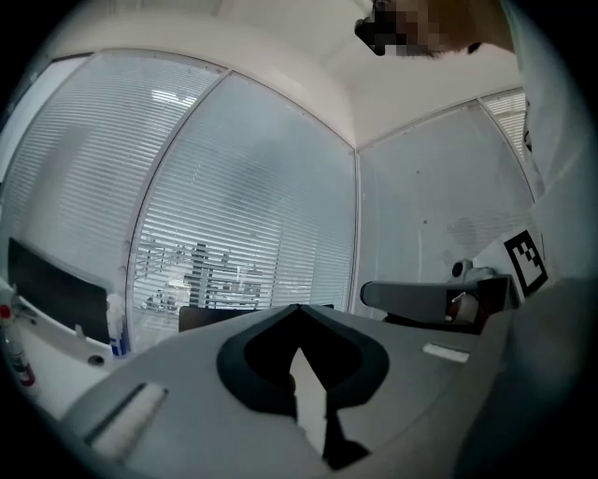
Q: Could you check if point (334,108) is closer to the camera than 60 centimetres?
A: No.
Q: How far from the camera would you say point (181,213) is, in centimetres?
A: About 42.9 centimetres.
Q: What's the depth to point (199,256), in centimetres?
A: About 46.1 centimetres.
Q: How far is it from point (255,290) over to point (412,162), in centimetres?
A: About 125.6 centimetres.
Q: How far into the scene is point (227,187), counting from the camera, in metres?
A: About 0.536 metres.
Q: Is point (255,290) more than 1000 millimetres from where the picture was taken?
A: No.
